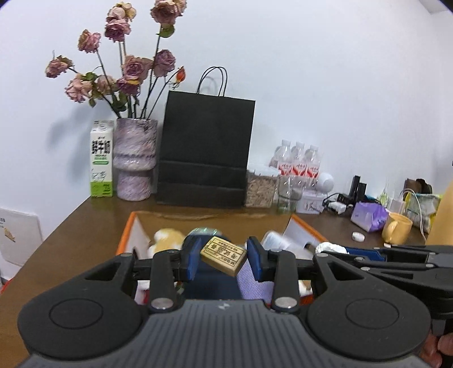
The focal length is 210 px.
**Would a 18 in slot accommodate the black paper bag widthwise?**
yes

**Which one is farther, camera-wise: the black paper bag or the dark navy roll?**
the black paper bag

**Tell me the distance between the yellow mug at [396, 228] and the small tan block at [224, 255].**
23.9 in

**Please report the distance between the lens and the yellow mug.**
18.3 in

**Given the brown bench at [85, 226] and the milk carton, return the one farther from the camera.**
the milk carton

